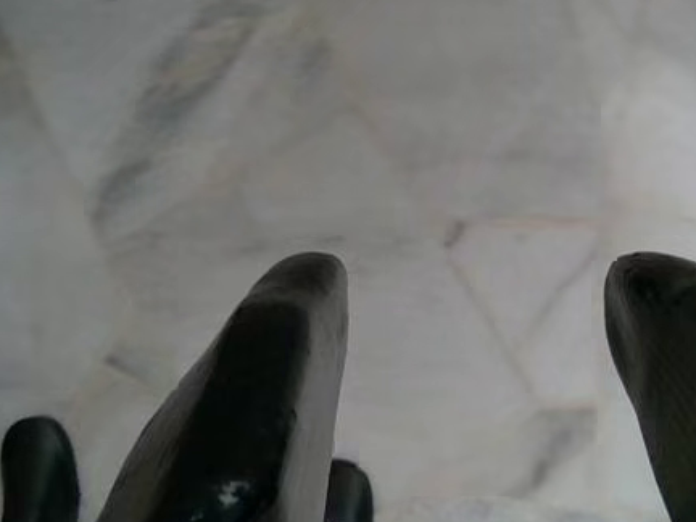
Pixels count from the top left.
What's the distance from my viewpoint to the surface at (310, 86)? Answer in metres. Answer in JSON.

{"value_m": 0.809}

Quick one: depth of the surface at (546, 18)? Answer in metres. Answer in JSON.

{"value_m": 0.826}

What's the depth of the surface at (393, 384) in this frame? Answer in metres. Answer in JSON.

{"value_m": 0.679}

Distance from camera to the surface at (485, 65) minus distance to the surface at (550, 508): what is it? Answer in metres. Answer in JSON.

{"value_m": 0.166}

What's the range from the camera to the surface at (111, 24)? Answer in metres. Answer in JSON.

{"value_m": 0.854}

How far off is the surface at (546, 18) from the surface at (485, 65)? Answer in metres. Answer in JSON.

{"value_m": 0.108}

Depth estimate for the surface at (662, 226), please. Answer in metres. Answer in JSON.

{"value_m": 0.752}

